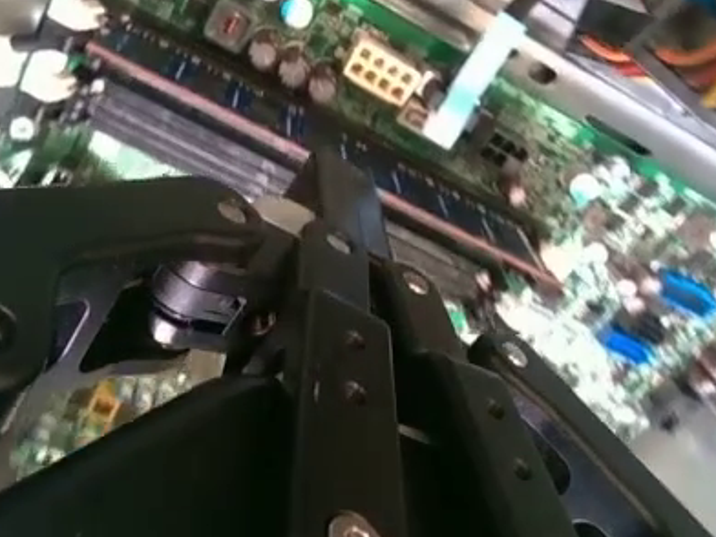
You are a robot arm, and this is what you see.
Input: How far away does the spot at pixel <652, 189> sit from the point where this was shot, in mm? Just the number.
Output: 222
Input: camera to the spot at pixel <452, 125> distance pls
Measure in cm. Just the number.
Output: 18.4
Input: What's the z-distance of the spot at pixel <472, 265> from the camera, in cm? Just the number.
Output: 22.6
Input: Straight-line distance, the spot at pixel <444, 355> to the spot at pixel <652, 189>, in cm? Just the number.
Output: 14.4
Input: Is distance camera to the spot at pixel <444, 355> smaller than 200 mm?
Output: Yes
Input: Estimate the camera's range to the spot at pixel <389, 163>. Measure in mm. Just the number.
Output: 197
